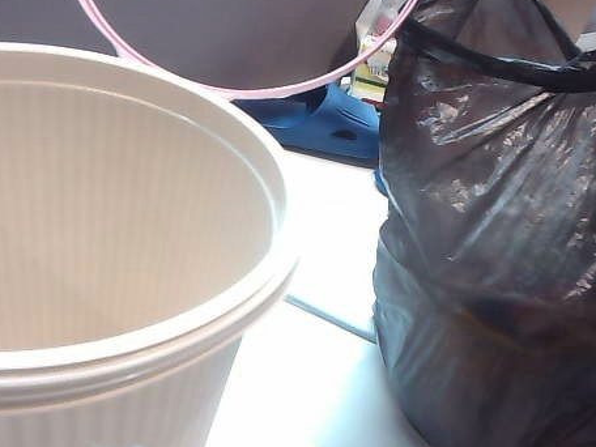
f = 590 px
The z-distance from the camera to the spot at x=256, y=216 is 32.8 centimeters.
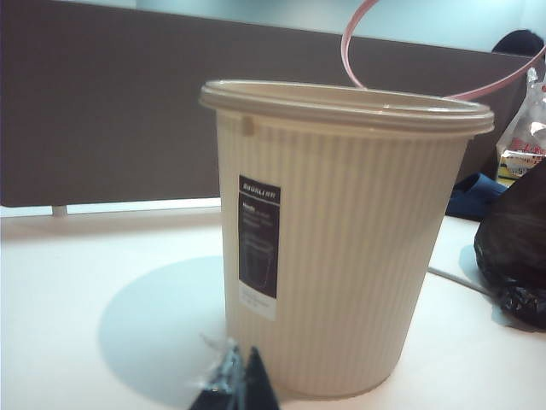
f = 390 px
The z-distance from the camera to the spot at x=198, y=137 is 72.4 centimeters.
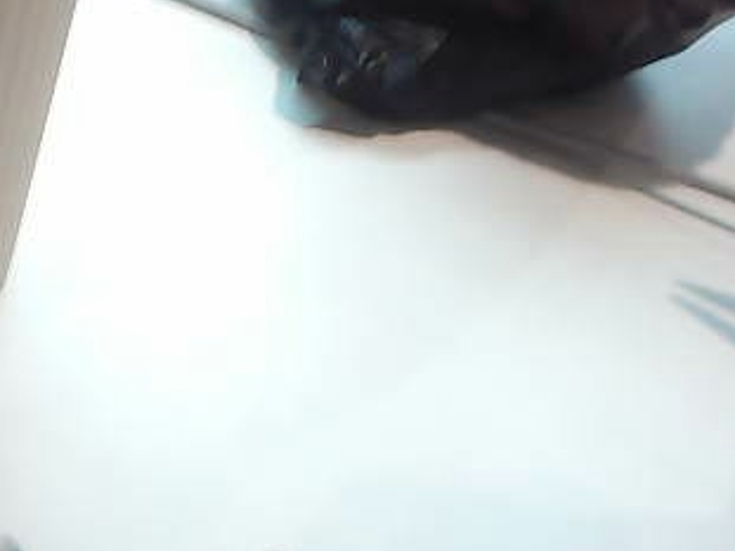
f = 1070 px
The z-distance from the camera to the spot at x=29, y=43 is 24.0 centimeters.
